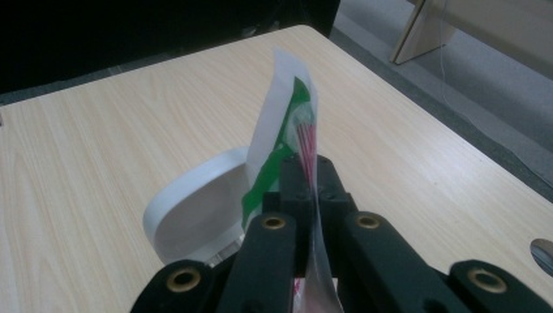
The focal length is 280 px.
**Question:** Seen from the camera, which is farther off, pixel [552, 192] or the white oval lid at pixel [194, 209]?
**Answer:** pixel [552, 192]

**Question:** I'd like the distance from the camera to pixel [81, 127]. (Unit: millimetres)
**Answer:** 360 mm

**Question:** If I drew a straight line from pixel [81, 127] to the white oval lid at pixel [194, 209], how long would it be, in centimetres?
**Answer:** 31.2 cm

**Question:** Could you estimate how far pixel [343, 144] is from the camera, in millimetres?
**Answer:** 397 mm

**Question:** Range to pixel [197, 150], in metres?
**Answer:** 0.360 m

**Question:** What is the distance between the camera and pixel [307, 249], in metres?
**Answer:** 0.080 m

